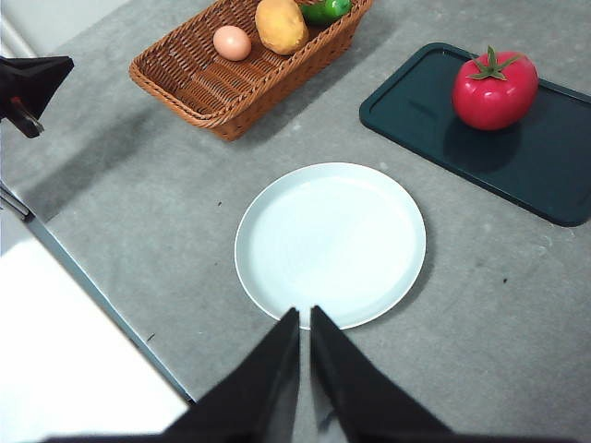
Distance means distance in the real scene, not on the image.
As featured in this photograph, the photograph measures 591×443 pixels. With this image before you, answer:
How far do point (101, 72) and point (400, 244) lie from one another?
547 mm

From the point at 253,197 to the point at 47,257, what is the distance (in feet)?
0.804

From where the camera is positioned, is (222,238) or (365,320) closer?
(365,320)

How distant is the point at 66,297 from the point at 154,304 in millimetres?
105

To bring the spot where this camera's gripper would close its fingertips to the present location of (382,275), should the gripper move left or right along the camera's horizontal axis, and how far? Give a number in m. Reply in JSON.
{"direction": "right", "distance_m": 0.073}

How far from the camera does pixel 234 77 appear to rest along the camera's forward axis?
0.576 metres

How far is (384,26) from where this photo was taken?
1.923ft

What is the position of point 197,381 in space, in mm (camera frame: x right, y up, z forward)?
(-94, -143, 370)

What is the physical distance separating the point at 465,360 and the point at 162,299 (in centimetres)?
28.8

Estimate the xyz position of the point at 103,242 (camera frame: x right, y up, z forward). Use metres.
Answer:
(-0.225, -0.025, 0.473)

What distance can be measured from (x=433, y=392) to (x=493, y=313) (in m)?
0.086

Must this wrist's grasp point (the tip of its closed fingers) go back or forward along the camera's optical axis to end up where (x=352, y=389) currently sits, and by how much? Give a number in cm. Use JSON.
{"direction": "back", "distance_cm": 4.6}

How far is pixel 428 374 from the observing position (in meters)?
0.340

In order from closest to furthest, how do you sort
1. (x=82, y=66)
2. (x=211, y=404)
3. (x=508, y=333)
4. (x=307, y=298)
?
(x=211, y=404) < (x=508, y=333) < (x=307, y=298) < (x=82, y=66)

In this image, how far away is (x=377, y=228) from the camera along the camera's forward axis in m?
0.415

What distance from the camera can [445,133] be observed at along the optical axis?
461 mm

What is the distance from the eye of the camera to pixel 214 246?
44.3 centimetres

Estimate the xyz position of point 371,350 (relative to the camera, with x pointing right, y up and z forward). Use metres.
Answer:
(0.059, -0.112, 0.357)

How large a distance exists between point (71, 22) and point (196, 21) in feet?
1.014

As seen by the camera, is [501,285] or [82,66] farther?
[82,66]

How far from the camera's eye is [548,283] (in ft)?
1.183

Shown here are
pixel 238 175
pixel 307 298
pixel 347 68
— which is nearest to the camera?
pixel 307 298

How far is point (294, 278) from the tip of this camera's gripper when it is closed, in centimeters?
28.1

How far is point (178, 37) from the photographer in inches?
22.09

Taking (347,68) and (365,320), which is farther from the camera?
(347,68)

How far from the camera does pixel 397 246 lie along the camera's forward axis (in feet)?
1.312

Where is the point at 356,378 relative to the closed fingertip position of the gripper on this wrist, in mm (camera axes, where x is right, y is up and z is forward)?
(10, -1, -42)
